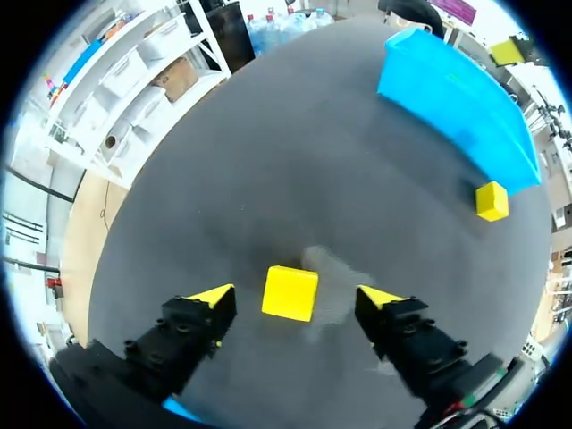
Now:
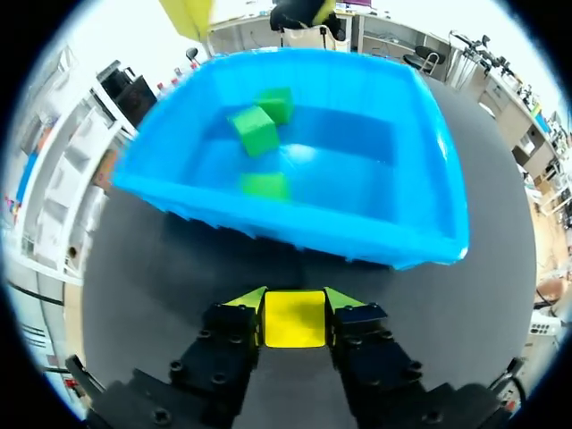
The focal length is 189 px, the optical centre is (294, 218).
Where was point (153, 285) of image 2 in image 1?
[363, 135]
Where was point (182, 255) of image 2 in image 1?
[401, 126]
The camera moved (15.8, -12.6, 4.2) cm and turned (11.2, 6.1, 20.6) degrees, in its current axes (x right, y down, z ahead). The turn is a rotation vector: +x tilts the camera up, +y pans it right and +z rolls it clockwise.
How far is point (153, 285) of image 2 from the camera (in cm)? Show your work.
Same point in image 1: (363, 135)
Lens distortion: too large to triangulate
Depth by eye ≈ 13.5 cm
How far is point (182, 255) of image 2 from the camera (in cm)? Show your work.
Same point in image 1: (401, 126)
Lens distortion: too large to triangulate
Depth by eye ≈ 14.4 cm
